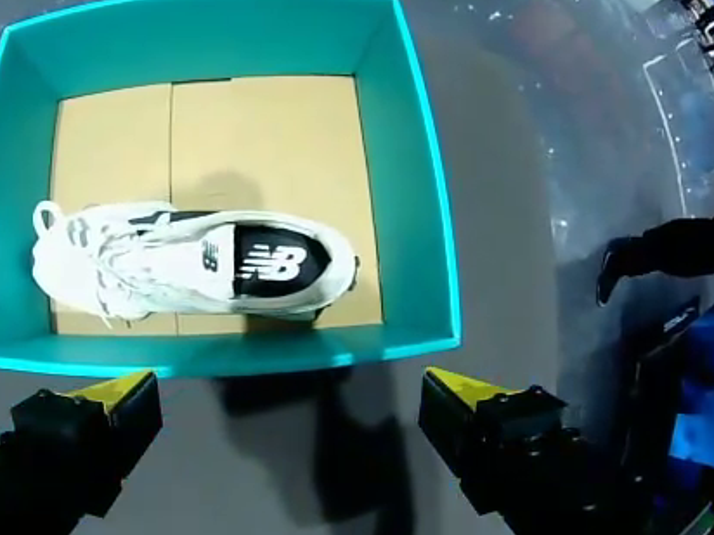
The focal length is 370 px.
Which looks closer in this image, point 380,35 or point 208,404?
point 380,35

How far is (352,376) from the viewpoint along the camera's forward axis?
0.378 m

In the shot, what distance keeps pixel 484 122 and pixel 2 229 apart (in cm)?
56.7

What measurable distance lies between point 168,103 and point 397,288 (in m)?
0.307

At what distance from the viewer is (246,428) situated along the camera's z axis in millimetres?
341

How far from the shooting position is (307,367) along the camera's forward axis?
22.5cm

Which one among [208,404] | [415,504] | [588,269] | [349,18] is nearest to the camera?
[349,18]

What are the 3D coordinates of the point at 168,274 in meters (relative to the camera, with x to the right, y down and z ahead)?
(-0.132, 0.006, 0.235)

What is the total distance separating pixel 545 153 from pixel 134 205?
1.673 m

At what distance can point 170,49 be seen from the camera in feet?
0.898

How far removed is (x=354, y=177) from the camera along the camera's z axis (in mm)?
386

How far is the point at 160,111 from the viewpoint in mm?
323

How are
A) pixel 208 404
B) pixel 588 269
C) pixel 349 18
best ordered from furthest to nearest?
pixel 588 269, pixel 208 404, pixel 349 18

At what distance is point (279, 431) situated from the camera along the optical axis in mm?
351

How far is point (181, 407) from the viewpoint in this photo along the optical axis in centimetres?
32.2

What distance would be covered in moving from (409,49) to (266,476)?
43.7 centimetres

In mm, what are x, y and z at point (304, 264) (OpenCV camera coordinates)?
(-45, -3, 310)

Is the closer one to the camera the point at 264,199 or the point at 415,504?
the point at 264,199

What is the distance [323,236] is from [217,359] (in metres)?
0.112

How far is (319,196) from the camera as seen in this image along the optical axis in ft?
1.224

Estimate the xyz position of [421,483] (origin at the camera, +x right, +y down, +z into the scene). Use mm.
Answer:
(92, 267, 397)

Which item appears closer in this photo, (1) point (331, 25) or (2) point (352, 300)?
(1) point (331, 25)

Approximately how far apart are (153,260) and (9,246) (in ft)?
0.500
